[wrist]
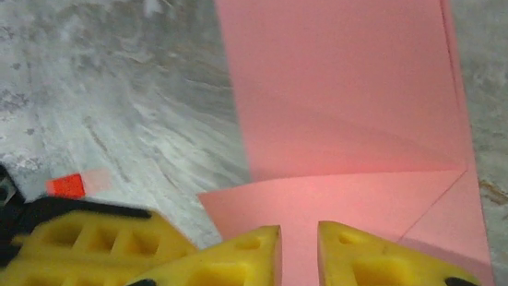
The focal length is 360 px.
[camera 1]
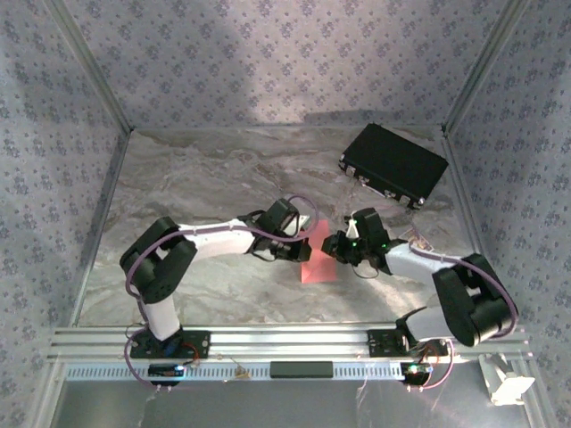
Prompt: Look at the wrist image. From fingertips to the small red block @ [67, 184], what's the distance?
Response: ~443 millimeters.

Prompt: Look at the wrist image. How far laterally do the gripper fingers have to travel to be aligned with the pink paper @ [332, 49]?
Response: Right by 11 millimeters.

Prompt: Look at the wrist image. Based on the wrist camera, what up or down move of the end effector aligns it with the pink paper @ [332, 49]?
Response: Up by 37 millimeters.

